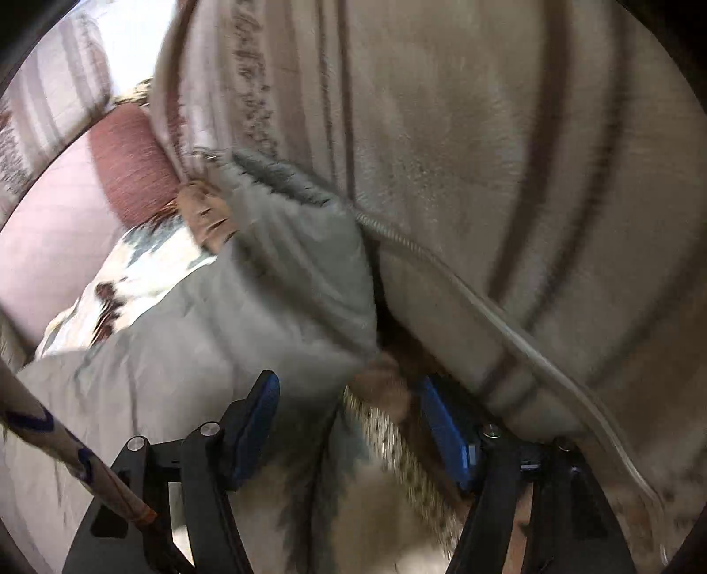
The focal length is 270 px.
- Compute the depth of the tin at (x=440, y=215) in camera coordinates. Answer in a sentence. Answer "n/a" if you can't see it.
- n/a
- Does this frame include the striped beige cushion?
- Yep.
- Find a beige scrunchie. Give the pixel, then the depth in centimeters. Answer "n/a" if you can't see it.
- n/a
